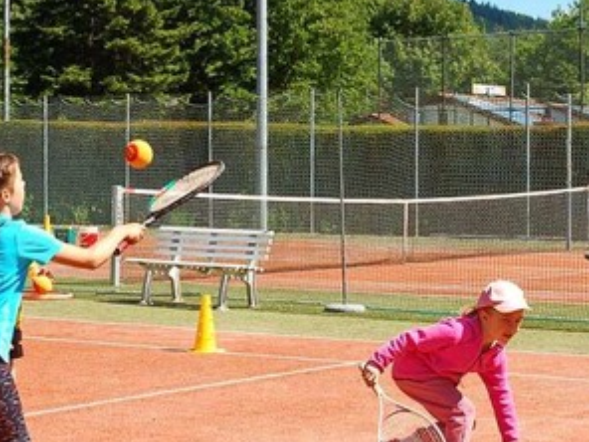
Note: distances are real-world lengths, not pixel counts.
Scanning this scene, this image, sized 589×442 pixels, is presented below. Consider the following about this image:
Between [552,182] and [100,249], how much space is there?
89.5 ft

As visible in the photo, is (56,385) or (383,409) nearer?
(383,409)

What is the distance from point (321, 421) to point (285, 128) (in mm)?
24895

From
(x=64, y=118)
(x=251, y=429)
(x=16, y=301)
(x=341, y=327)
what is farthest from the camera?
(x=64, y=118)

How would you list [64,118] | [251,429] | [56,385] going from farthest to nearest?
[64,118]
[56,385]
[251,429]

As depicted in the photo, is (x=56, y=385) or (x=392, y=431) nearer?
(x=392, y=431)

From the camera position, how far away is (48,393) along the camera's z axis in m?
11.6

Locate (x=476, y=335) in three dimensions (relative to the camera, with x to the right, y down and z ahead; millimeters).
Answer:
(857, 538, 7676)

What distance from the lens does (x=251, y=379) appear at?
1246cm

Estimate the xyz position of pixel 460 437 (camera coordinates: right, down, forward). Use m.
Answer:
(0.79, 1.03, 7.81)

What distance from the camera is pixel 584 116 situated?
39114mm

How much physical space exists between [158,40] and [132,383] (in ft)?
129

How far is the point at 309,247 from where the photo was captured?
29.5 meters

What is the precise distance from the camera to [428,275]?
81.3 feet

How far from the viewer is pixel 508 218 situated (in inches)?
1240

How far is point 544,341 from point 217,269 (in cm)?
471

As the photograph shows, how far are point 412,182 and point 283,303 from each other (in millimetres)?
14614

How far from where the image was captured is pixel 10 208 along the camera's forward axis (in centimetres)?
627

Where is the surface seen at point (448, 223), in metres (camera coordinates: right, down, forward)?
(3.06, 0.06, 32.34)

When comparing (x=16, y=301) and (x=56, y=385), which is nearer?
(x=16, y=301)

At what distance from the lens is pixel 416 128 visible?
102ft

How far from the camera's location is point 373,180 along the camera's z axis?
112ft

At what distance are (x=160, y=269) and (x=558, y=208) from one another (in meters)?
13.4
